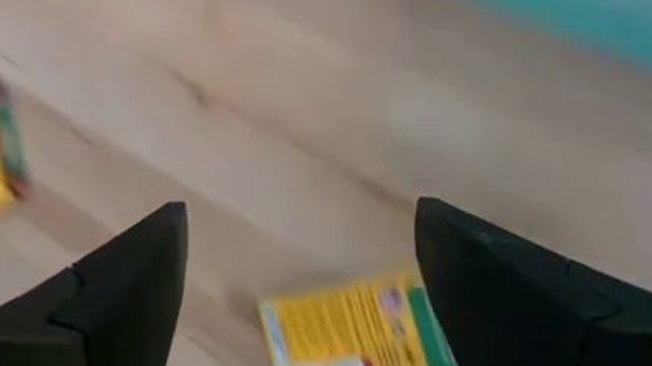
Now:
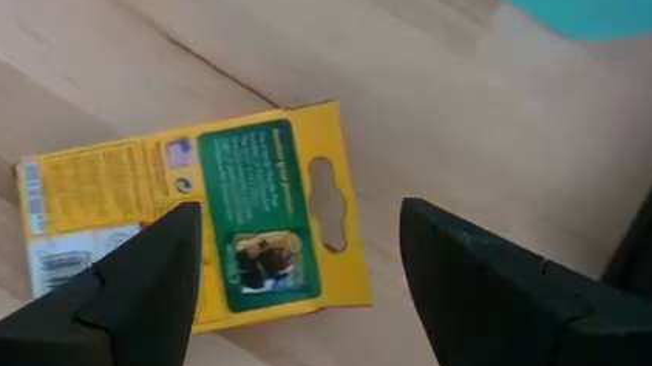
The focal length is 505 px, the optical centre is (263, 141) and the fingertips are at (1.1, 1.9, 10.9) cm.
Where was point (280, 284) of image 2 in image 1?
out of view
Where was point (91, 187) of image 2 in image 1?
[320, 326]
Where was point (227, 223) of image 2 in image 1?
[443, 365]
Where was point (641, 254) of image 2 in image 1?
out of view
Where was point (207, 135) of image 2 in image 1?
[415, 285]
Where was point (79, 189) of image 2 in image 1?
[310, 328]
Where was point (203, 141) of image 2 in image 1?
[412, 294]
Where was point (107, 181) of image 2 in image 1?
[331, 321]
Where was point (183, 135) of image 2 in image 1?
[392, 286]
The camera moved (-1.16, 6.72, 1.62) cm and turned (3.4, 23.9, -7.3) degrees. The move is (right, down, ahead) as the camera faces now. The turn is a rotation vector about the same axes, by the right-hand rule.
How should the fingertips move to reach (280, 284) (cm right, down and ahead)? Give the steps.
In image 1: out of view, so can't triangulate
Depth by eye ≈ 16.6 cm
Right of the camera = (x - centre x) * depth / focal length = (280 - 263) * 16.6 / 505 = 0.6 cm
Down from the camera = (y - centre y) * depth / focal length = (284 - 141) * 16.6 / 505 = 4.7 cm
From the fingertips = (right, down, depth) - fingertips = (0.6, 4.7, 16.6) - (1.1, 1.9, 10.9) = (-0.5, 2.8, 5.7) cm
Would the fingertips close on that exact spot? no
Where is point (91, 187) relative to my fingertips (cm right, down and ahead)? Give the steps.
In image 1: (320, 326)
Lens distortion: small
Corrected for the turn = (320, 326) rotated by (-3.4, -23.9, 7.3) degrees = (75, 364)
Shift in y = 364 - 187 = 177 px
Pixels from centre = 364 - 141 = 223 px
Depth = (focal length * move down - pixels from centre * move ahead) / shift = (505 * 6.72 - 223 * 1.62) / 177 = (3393.6 - 361.26) / 177 = 3032.34 / 177 = 17.1 cm
Right of the camera = (x - centre x) * depth / focal length = (91 - 263) * 17.1 / 505 = -5.8 cm
Down from the camera = (y - centre y) * depth / focal length = (187 - 141) * 17.1 / 505 = 1.6 cm
From the fingertips = (right, down, depth) - fingertips = (-5.8, 1.6, 17.1) - (1.1, 1.9, 10.9) = (-6.9, -0.3, 6.2) cm
Would the fingertips close on that exact spot? no
